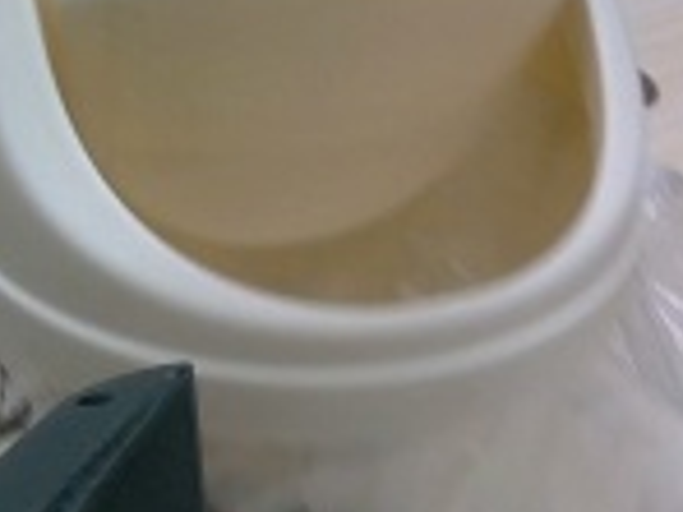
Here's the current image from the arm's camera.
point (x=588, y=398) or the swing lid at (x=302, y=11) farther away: point (x=588, y=398)
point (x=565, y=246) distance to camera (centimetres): 16.7
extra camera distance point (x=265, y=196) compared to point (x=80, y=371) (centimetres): 3.6
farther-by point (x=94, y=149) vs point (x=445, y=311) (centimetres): 2.5
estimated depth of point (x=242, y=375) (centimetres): 15.2
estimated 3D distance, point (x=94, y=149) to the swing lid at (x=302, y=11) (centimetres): 4.3
